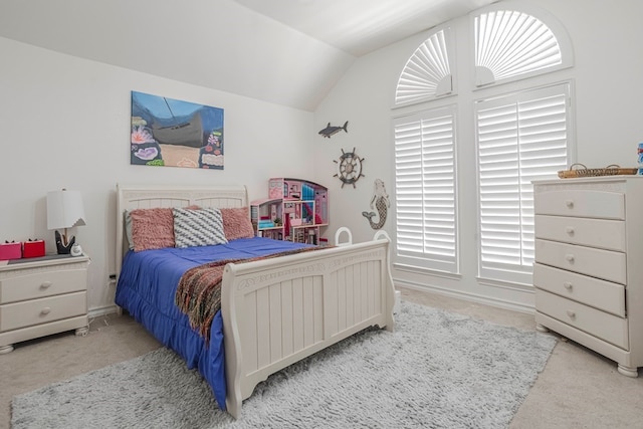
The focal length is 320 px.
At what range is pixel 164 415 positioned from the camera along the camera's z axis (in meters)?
1.60

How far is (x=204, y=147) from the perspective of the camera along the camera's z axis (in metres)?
3.68

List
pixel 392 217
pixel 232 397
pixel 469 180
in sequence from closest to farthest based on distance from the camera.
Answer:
pixel 232 397 → pixel 469 180 → pixel 392 217

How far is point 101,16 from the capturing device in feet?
8.82

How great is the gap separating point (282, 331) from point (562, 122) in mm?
2827

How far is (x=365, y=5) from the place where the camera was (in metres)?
3.07

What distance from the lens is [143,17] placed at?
2818 millimetres

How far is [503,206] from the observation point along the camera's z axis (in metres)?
3.04

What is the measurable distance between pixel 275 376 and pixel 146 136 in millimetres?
2678

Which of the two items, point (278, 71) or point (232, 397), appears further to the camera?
point (278, 71)

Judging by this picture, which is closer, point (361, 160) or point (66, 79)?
point (66, 79)

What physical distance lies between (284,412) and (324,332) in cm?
56

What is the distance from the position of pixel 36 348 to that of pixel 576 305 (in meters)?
3.88

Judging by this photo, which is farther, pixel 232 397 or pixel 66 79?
pixel 66 79

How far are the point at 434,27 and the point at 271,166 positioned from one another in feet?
8.26

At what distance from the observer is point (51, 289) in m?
2.42

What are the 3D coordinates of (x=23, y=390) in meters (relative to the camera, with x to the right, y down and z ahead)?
(-1.70, 1.00, 1.82)

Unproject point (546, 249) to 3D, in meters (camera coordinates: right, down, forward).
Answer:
(1.73, 0.27, 2.46)

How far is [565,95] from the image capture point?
269 cm

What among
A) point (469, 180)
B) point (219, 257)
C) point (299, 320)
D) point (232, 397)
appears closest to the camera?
point (232, 397)

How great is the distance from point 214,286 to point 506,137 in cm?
287

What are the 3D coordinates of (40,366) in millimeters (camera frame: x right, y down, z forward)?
(-1836, 992, 2086)

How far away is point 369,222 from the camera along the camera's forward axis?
13.7 ft
